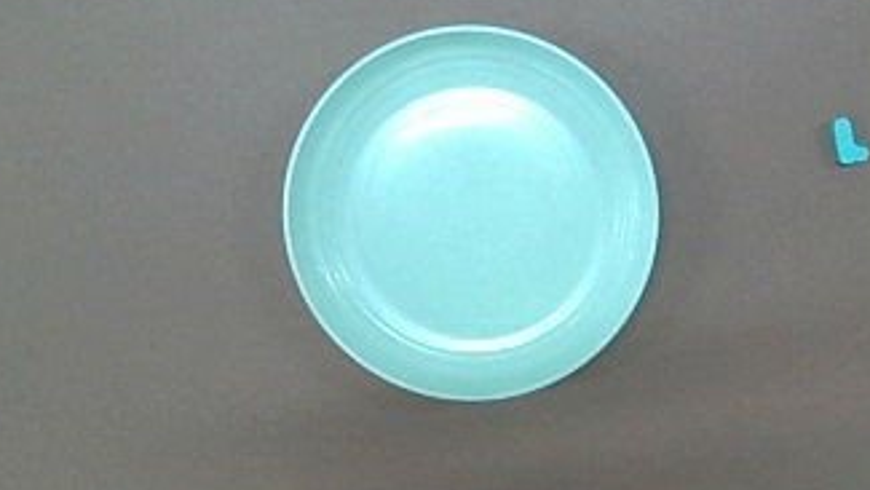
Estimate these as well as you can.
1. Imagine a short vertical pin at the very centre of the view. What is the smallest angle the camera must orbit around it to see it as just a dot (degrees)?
7
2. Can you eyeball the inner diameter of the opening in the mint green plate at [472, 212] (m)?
0.184
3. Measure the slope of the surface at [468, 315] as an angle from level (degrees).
2
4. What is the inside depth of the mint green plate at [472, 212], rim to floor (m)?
0.018
